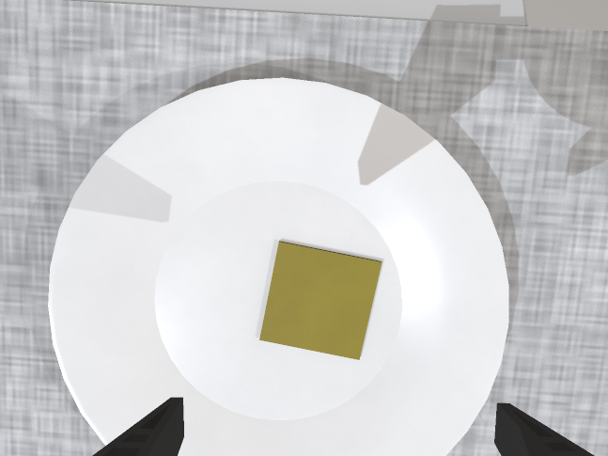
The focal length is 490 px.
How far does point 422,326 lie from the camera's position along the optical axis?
26.1 cm

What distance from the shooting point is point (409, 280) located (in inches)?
10.21

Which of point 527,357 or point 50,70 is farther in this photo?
point 527,357

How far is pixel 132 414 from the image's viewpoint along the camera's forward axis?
0.861 ft

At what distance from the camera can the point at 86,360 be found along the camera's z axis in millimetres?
255

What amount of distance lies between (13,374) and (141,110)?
16.8 centimetres

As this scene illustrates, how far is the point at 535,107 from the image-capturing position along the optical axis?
25.0 centimetres

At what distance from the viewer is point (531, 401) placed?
0.276 metres

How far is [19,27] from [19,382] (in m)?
0.194

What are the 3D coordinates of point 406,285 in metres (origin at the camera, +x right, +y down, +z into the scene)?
(0.054, 0.030, 0.261)

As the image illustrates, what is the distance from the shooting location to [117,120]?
25.2 centimetres

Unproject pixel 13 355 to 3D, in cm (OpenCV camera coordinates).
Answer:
(-16.5, 7.2, 27.3)

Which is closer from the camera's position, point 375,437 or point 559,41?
point 559,41

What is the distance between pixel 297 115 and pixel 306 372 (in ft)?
0.456

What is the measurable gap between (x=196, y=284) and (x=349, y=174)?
0.100m

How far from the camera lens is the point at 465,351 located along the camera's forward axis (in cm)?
25.5

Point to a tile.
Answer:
[319,300]

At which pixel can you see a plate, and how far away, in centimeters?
(206, 270), 26.1 centimeters
